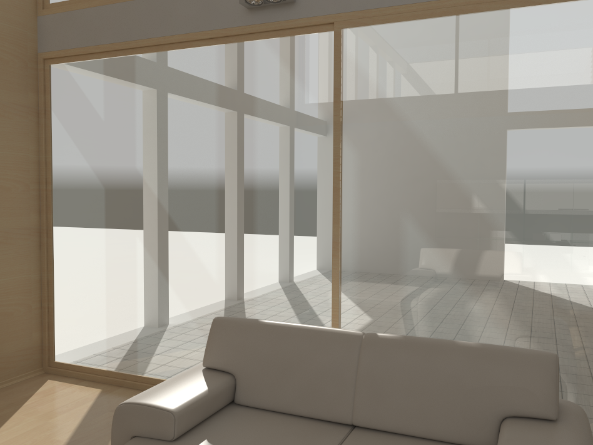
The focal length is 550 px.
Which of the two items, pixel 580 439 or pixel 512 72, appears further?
pixel 512 72

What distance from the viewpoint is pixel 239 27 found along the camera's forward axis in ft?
12.6

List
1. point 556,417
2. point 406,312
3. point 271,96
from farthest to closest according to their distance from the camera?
point 271,96
point 406,312
point 556,417

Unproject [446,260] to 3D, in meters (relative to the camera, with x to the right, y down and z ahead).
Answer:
(0.91, 0.23, 3.36)

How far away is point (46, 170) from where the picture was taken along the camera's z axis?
4.69 meters

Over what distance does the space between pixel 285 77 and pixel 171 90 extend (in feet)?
3.10

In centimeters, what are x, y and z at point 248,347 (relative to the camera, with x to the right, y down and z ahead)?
(-26, 66, 295)

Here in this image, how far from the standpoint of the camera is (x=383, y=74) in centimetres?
347

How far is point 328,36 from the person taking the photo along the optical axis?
3.63 meters

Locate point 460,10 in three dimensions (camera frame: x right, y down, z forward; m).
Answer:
(0.97, -1.25, 3.26)

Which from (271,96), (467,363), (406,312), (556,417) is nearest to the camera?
(556,417)

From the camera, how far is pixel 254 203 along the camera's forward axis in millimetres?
3902

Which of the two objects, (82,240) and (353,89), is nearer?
(353,89)

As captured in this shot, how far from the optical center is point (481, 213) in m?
3.27

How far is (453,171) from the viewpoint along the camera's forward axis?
10.9ft

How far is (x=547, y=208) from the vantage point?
3.12 metres

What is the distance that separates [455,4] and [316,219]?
5.15 ft

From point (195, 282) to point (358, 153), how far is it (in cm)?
156

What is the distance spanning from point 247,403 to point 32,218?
2.80 metres

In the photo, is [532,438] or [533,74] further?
[533,74]

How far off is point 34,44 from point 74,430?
3082 millimetres

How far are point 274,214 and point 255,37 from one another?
123 cm

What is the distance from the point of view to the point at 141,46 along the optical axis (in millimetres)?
4201
